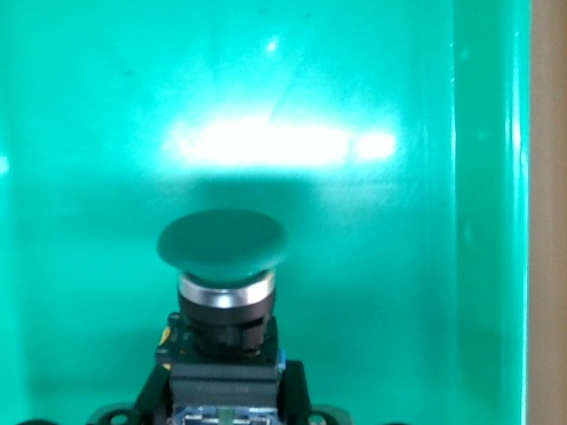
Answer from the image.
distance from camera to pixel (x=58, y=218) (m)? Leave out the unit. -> 0.204
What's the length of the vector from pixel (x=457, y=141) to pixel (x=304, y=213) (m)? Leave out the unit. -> 0.077
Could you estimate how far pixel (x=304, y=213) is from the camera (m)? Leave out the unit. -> 0.208
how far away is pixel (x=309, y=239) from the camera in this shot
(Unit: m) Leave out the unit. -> 0.209
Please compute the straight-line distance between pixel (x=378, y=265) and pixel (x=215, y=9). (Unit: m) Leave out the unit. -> 0.139
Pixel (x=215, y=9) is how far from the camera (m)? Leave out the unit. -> 0.199
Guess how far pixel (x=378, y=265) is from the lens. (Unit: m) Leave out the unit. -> 0.211
